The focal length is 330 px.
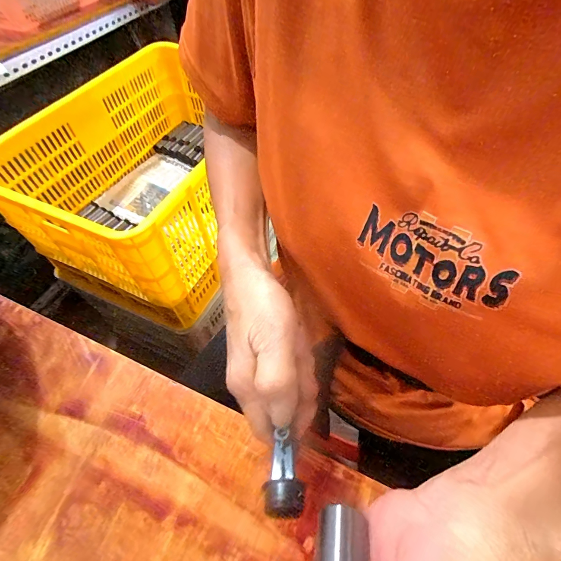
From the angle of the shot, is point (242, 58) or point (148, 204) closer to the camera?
point (242, 58)

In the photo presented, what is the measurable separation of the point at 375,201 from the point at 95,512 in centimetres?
29.6

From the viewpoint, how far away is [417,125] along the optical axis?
16.9 centimetres

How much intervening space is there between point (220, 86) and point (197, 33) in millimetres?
42

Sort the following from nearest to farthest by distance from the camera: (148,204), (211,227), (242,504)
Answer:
(242,504) → (211,227) → (148,204)

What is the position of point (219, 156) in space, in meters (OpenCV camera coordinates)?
(-0.058, -0.118, 0.316)

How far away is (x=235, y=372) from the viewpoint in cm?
21.0

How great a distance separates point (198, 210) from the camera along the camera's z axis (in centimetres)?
62.4

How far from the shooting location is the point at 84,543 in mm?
231

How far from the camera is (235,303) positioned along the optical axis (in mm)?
229

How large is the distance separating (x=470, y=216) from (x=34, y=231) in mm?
750

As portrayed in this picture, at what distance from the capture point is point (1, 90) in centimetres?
76.4

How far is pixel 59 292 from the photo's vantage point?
751mm

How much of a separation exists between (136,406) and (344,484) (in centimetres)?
18.6

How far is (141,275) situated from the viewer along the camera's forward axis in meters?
0.586

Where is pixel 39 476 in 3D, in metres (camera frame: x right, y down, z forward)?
(-0.190, 0.155, 0.260)

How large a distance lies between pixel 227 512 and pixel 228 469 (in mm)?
28

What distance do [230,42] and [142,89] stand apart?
74.9 centimetres

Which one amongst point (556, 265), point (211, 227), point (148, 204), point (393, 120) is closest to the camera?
point (556, 265)

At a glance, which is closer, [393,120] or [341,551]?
[341,551]

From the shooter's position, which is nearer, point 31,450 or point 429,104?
point 429,104

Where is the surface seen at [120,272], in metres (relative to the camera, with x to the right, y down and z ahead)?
(-0.296, -0.015, 0.613)

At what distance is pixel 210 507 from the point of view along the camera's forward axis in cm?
24.3
